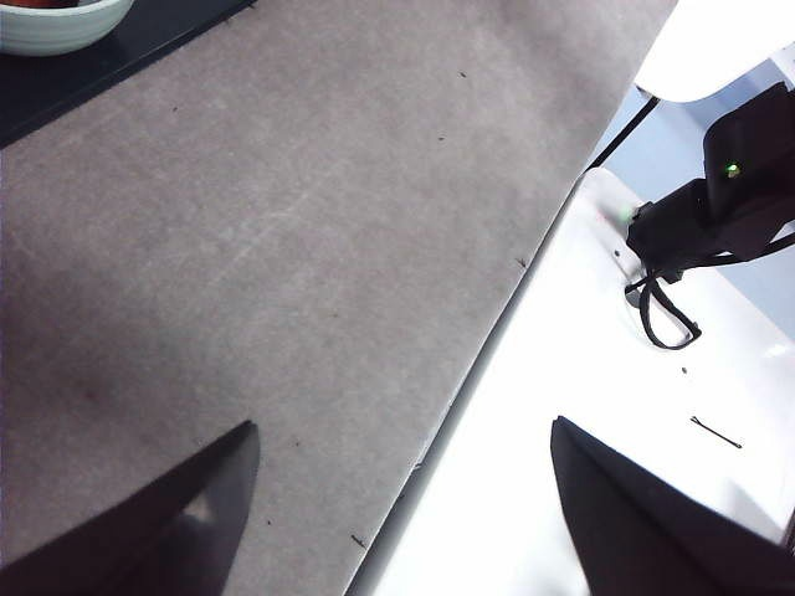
> Please state the horizontal and vertical adjustment that aligns the gripper's axis with the bowl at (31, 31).
Needs 16.0 centimeters left and 9.4 centimeters up to point at the bowl.
